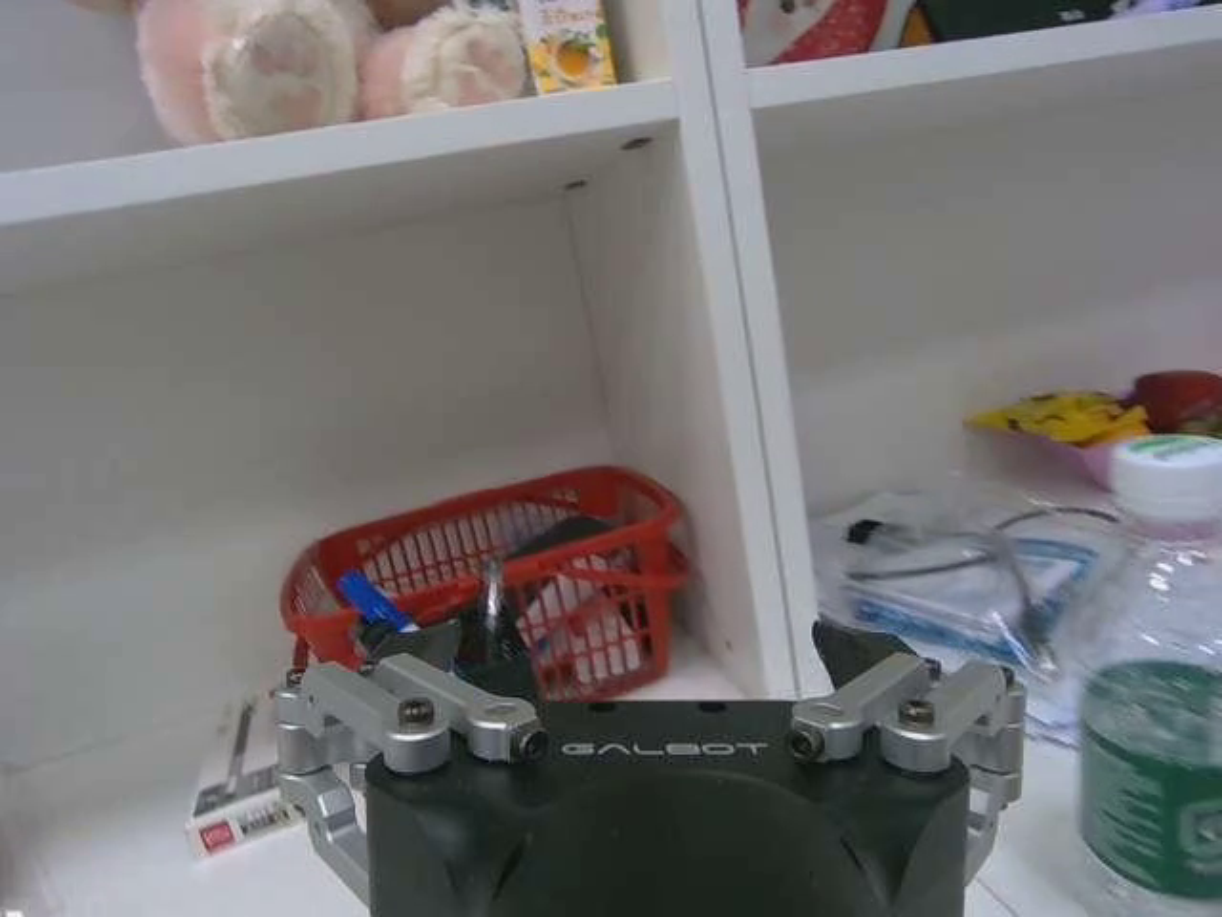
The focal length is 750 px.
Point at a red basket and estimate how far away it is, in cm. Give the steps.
Position in the image: (592, 597)
Edges: (285, 583), (682, 583)
Apparent size = 682 − 285 = 397 px
True size ≈ 25.3 cm
Distance from the camera = focal length × true size ÷ apparent size = 750 × 25.3 ÷ 397 = 47.8 cm
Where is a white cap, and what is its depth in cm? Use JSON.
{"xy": [1165, 476], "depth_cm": 22.7}
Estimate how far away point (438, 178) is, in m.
0.385
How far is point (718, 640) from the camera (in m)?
0.486
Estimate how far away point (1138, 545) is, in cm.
24.4
